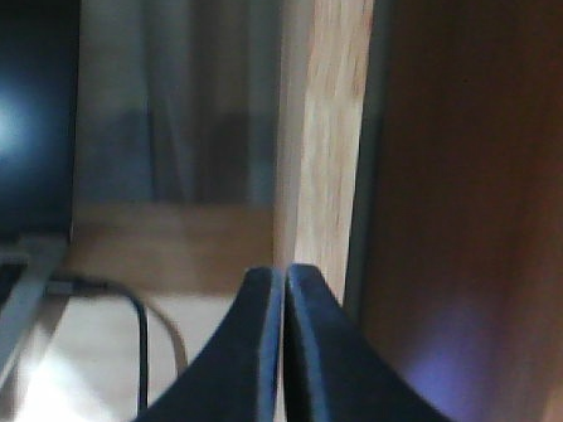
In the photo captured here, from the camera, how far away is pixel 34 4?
0.455 metres

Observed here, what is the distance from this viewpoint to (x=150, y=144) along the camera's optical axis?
620 mm

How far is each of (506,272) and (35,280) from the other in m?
0.292

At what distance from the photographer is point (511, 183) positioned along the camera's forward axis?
0.365 metres

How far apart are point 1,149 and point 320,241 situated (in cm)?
32.5

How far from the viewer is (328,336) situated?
0.090m

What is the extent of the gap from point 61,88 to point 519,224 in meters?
0.338

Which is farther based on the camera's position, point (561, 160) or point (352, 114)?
point (561, 160)

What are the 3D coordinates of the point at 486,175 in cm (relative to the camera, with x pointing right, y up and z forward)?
(13.0, 2.2, 39.5)

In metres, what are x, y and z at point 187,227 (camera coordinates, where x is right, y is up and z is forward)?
(-0.080, -0.014, 0.524)

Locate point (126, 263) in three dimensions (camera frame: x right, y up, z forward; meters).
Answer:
(-0.112, -0.038, 0.453)

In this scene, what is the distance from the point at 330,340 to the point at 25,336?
319 millimetres

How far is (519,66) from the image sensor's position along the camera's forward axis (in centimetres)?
35.2

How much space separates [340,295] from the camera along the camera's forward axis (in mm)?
242

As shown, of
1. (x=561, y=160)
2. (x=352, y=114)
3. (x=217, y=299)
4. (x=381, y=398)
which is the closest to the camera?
(x=381, y=398)

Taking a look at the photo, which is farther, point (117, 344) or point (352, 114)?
point (117, 344)

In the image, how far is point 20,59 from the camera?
456mm

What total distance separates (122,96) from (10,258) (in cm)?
21.9

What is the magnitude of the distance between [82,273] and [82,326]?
0.059 meters

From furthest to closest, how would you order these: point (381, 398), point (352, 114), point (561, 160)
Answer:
point (561, 160)
point (352, 114)
point (381, 398)

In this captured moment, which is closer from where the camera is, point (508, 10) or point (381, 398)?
point (381, 398)

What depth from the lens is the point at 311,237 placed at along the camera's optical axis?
22.8 centimetres

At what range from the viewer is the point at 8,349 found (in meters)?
0.342
